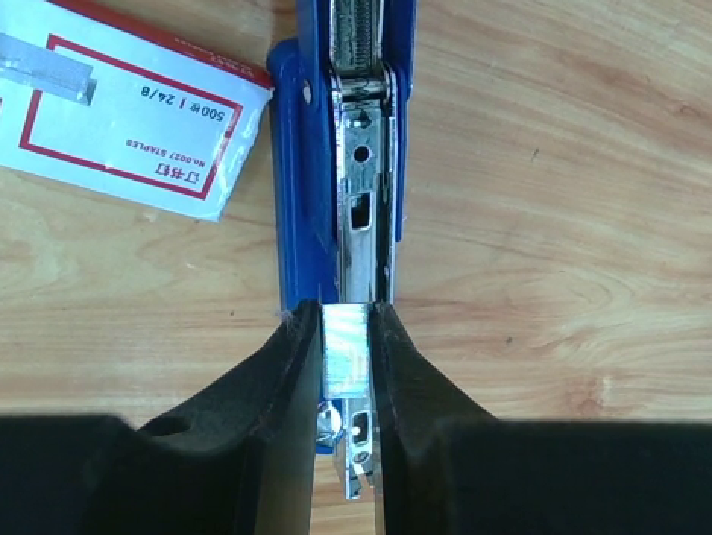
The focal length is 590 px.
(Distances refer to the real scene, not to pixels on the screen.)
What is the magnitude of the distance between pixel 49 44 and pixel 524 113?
131mm

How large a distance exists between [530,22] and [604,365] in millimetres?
170

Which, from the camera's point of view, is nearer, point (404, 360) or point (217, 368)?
point (404, 360)

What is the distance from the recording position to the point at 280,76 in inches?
5.64

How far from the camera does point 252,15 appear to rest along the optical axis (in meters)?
0.141

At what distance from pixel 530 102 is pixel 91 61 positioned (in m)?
0.124

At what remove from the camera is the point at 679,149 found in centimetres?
21.1

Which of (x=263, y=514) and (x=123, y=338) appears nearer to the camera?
(x=263, y=514)

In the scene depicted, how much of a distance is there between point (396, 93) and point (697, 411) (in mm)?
287

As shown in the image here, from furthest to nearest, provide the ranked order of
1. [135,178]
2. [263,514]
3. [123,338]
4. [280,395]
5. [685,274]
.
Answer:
[685,274], [123,338], [135,178], [280,395], [263,514]

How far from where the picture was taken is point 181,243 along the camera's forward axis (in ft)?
0.557

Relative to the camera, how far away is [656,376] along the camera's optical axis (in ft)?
0.952

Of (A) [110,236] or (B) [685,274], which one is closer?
(A) [110,236]

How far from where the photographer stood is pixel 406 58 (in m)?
0.131

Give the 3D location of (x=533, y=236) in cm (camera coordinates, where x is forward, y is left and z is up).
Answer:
(21.2, -6.4, 1.1)

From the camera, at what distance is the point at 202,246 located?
0.172 meters

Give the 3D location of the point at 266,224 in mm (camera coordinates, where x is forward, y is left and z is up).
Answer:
(175, 26, 13)

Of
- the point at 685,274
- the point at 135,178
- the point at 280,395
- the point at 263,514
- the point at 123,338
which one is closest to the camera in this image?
the point at 263,514

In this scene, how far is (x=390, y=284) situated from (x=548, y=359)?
12.3 cm

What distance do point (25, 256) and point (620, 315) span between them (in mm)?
225

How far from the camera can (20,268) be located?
159mm

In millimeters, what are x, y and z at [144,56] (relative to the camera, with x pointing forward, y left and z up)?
(127, 46, 46)

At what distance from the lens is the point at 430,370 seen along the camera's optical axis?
0.329 feet
